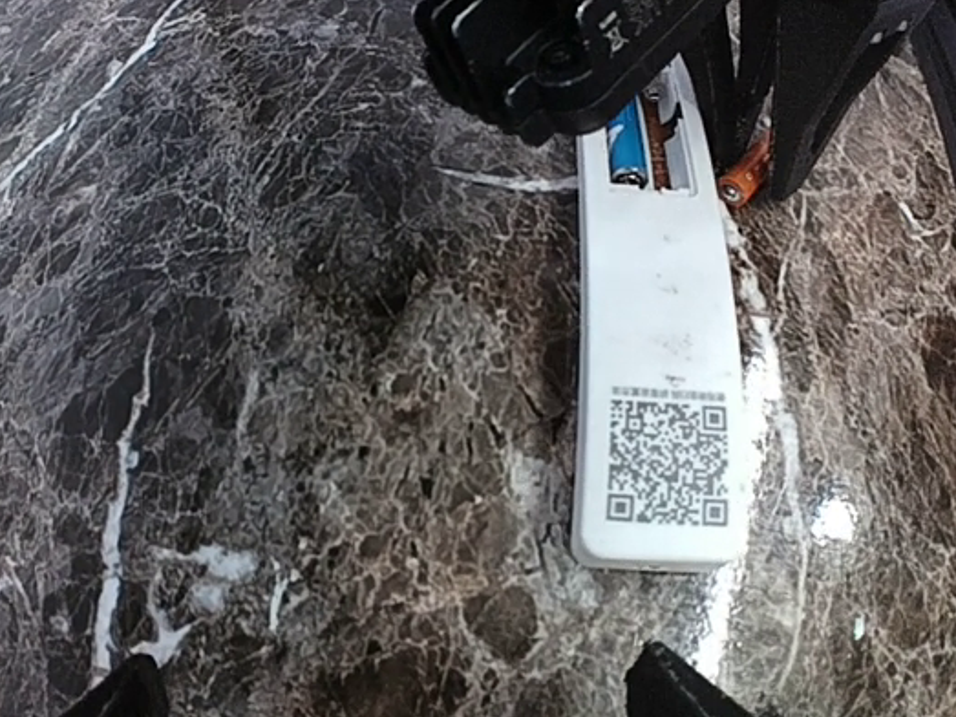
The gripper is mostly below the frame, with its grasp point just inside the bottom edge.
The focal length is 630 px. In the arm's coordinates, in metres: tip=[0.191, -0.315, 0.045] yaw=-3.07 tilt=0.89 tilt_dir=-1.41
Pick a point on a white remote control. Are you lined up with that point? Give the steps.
White remote control: pixel (662, 505)
Going straight down, the gripper lands at: (418, 679)
Offset right in the image ≈ 0.050 m
Offset up in the image ≈ 0.030 m
Image right, in the arm's axes = (cos(yaw), sin(yaw)) = (cos(-3.07), sin(-3.07)) = (-0.997, -0.072)
Image up, in the arm's axes = (-sin(yaw), cos(yaw)) = (0.072, -0.997)
Move = offset right × image right + offset up × image up = 0.050 × (-0.997, -0.072) + 0.030 × (0.072, -0.997) = (-0.048, -0.034) m
New position = tip + move = (0.191, -0.315) + (-0.048, -0.034) = (0.143, -0.349) m
Distance to move = √((-0.048)² + (-0.034)²) = 0.059 m
Lined up (within 0.02 m)? 0.059 ≥ 0.02, so no
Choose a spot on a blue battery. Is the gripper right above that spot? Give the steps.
Blue battery: pixel (626, 152)
Going straight down, the gripper lands at: (418, 679)
Offset right in the image ≈ 0.061 m
Offset up in the image ≈ 0.121 m
Image right, in the arm's axes = (cos(yaw), sin(yaw)) = (cos(-3.07), sin(-3.07)) = (-0.997, -0.072)
Image up, in the arm's axes = (-sin(yaw), cos(yaw)) = (0.072, -0.997)
Move = offset right × image right + offset up × image up = 0.061 × (-0.997, -0.072) + 0.121 × (0.072, -0.997) = (-0.052, -0.125) m
New position = tip + move = (0.191, -0.315) + (-0.052, -0.125) = (0.139, -0.440) m
Distance to move = √((-0.052)² + (-0.125)²) = 0.135 m
Lined up (within 0.02 m)? 0.135 ≥ 0.02, so no
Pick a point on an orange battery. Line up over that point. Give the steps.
Orange battery: pixel (748, 176)
Going straight down, the gripper lands at: (418, 679)
Offset right in the image ≈ 0.102 m
Offset up in the image ≈ 0.122 m
Image right, in the arm's axes = (cos(yaw), sin(yaw)) = (cos(-3.07), sin(-3.07)) = (-0.997, -0.072)
Image up, in the arm's axes = (-sin(yaw), cos(yaw)) = (0.072, -0.997)
Move = offset right × image right + offset up × image up = 0.102 × (-0.997, -0.072) + 0.122 × (0.072, -0.997) = (-0.093, -0.129) m
New position = tip + move = (0.191, -0.315) + (-0.093, -0.129) = (0.098, -0.444) m
Distance to move = √((-0.093)² + (-0.129)²) = 0.159 m
Lined up to begin with (within 0.02 m)? 0.159 ≥ 0.02, so no
